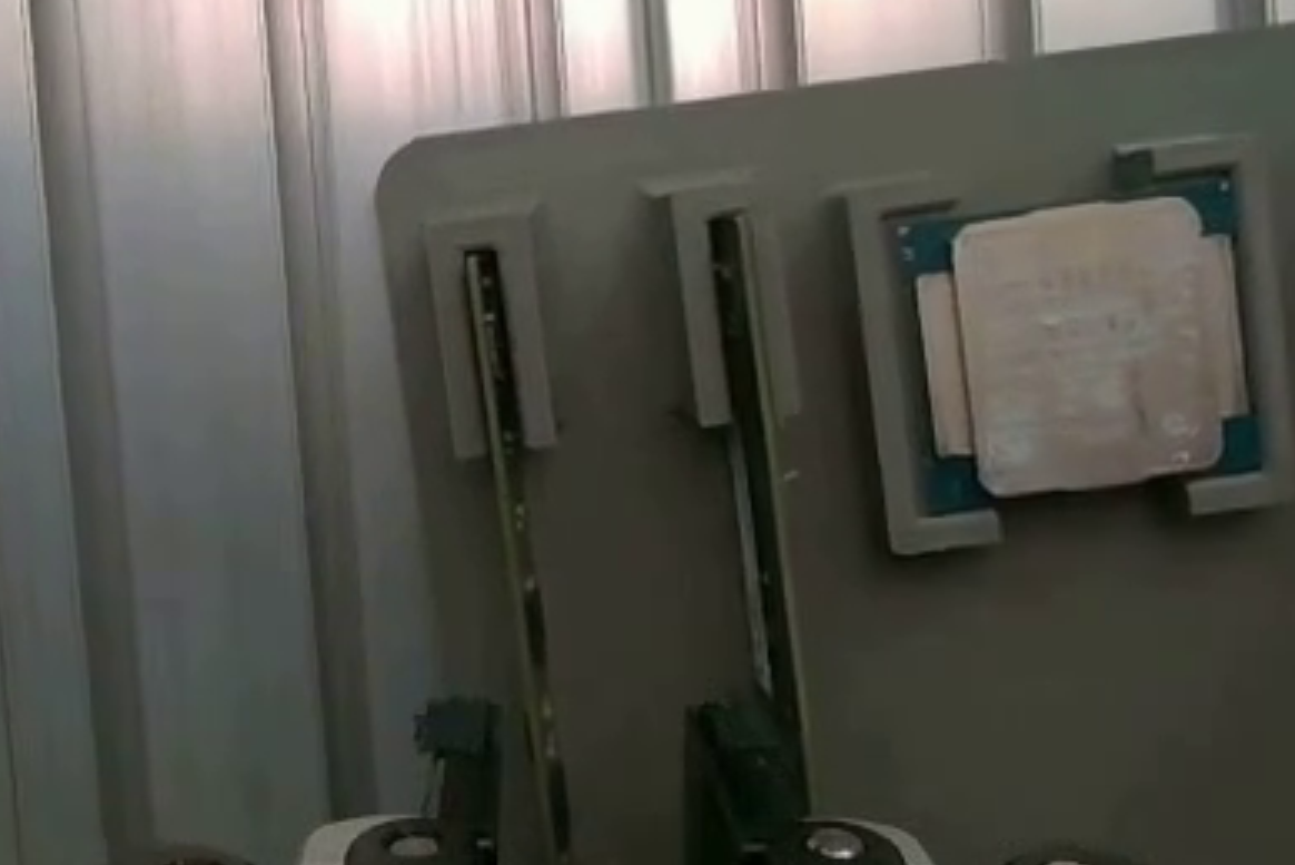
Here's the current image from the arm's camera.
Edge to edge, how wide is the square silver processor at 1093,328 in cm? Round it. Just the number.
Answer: 5
